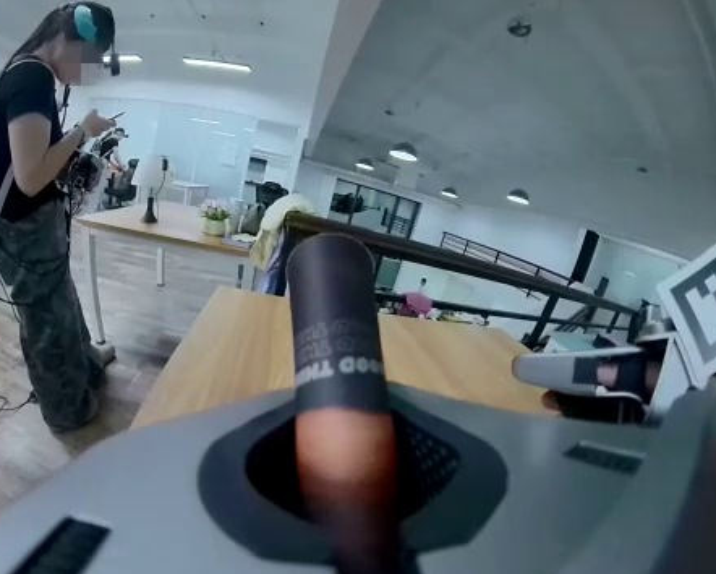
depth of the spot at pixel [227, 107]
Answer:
Somewhere near 143.9 inches.
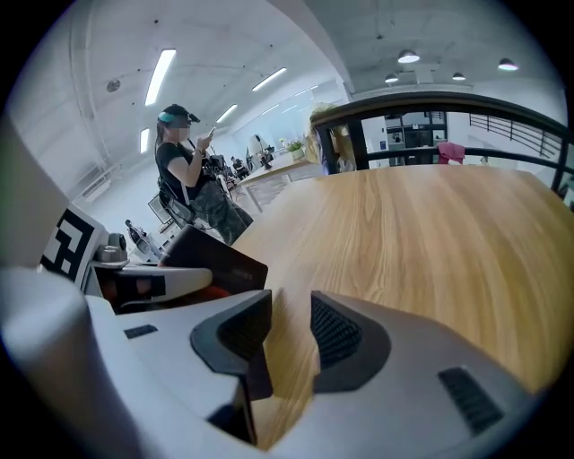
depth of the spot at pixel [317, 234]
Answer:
Somewhere near 11.5 inches.
